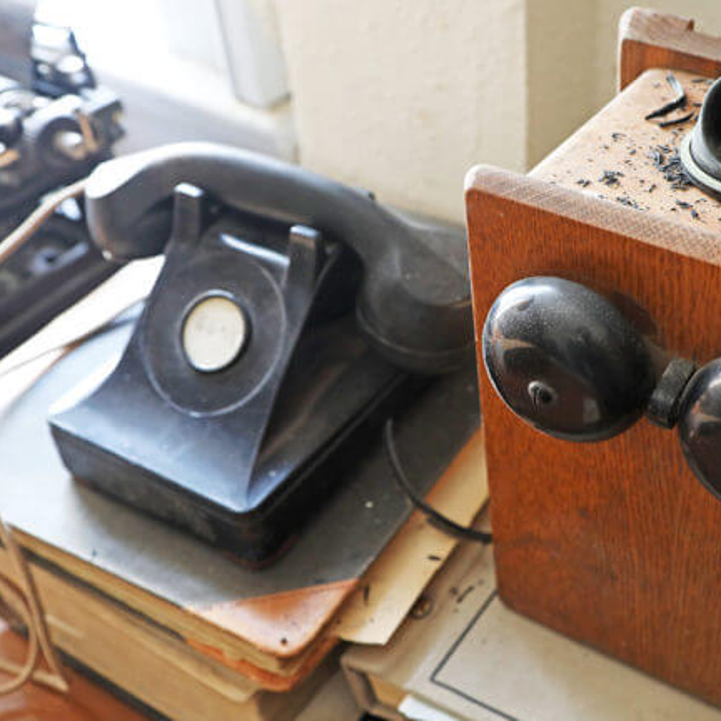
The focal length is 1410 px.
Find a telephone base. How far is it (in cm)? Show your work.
Pixel: (282, 464)
Edges: (79, 481), (423, 388)
Span in the image = sqrt((423 - 79)**2 + (481 - 388)**2) = 356 px
Real span ~ 17.7 cm
Depth = focal length * real span / span in the image = 1410 * 17.7 / 356 = 70.1 cm
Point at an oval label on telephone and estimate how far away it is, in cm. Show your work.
Pixel: (214, 332)
Edges: (204, 371), (224, 294)
Span in the image = sqrt((224 - 204)**2 + (371 - 294)**2) = 80 px
Real span ~ 4.0 cm
Depth = focal length * real span / span in the image = 1410 * 4.0 / 80 = 70.5 cm
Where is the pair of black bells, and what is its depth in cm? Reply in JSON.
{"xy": [711, 404], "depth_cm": 49.3}
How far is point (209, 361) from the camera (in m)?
0.716
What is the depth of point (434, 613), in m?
0.693
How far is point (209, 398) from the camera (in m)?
0.709
